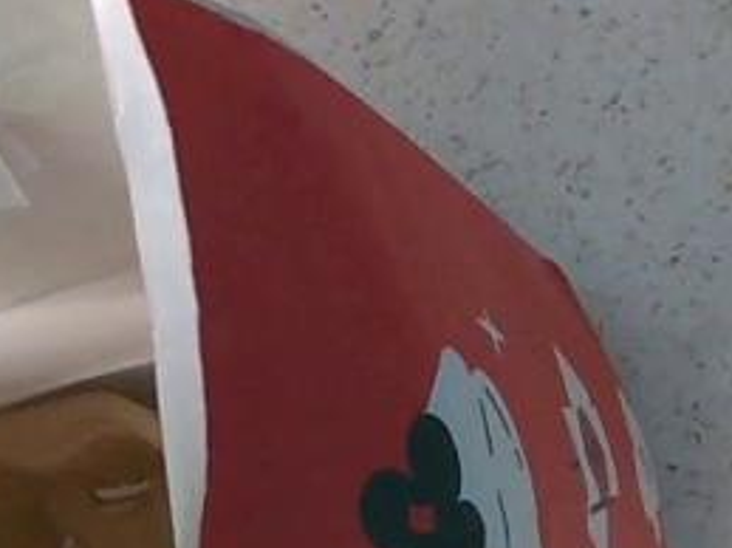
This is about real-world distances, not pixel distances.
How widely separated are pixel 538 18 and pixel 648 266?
0.081m

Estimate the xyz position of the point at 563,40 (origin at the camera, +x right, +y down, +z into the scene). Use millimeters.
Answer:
(57, -69, 340)

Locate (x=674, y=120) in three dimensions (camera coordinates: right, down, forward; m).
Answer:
(0.086, -0.044, 0.331)

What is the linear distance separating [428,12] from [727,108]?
0.091m

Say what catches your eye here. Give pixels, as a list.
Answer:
- open bag [363,348]

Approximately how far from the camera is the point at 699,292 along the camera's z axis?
12.81 inches

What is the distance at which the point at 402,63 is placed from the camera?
1.152ft

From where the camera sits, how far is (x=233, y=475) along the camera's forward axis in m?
0.090

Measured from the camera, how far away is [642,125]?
1.091ft

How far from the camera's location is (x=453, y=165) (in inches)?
13.57

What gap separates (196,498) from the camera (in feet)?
0.283

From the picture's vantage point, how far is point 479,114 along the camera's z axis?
1.129 ft

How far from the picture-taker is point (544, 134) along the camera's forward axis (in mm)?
339
